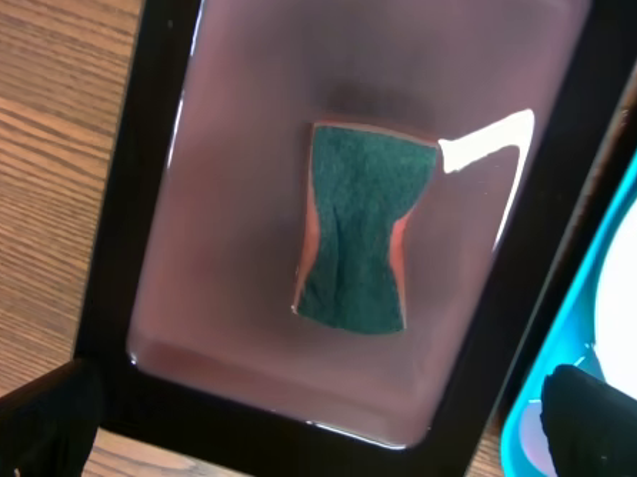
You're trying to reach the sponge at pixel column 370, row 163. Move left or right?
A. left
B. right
B
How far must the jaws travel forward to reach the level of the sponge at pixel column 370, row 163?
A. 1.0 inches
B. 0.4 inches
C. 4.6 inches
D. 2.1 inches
C
